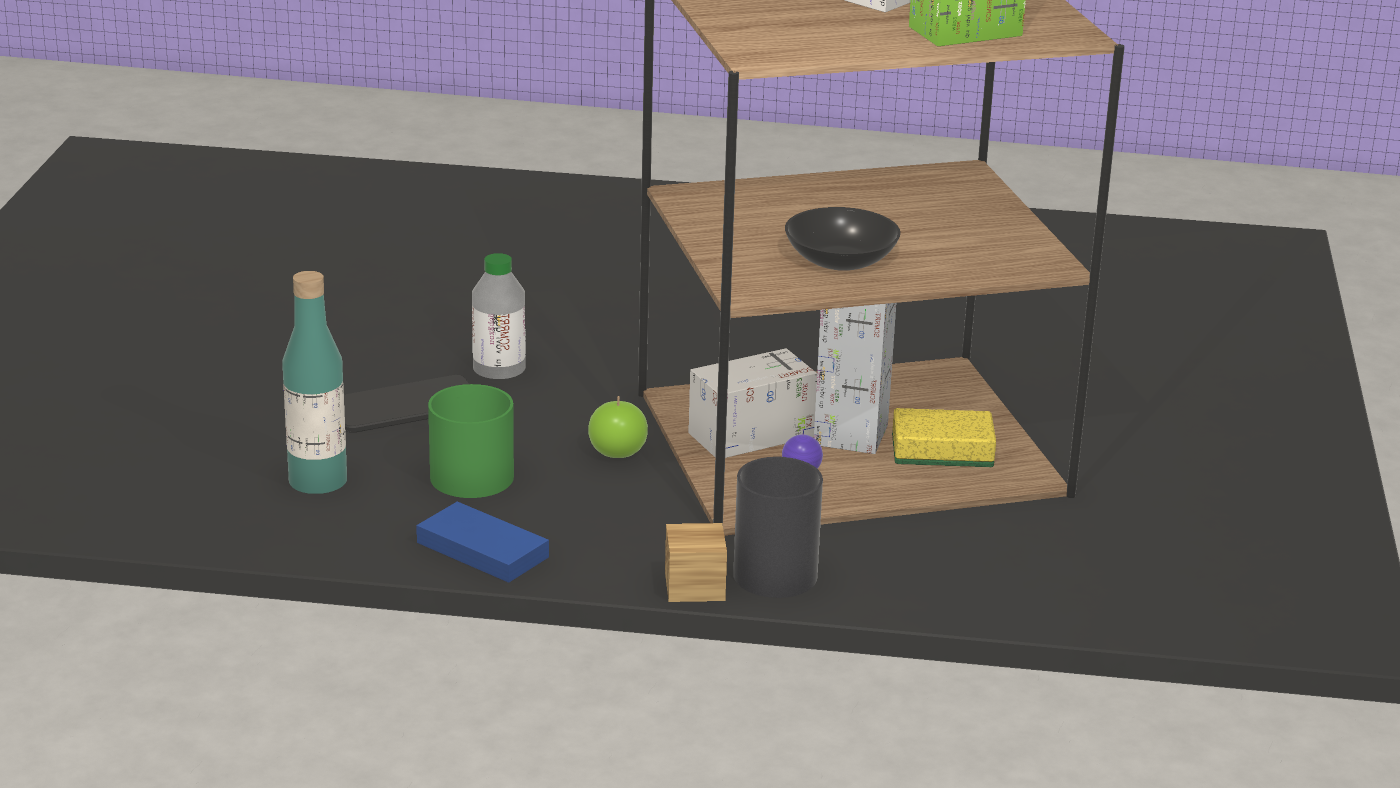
* **measured depth of the ball @ (804, 449):** 264 cm
* **measured depth of the bottle @ (498, 321):** 282 cm
* **measured depth of the bowl @ (842, 237):** 259 cm
* **measured depth of the spot at (1119, 477):** 269 cm
* **measured depth of the sponge @ (943, 437):** 268 cm
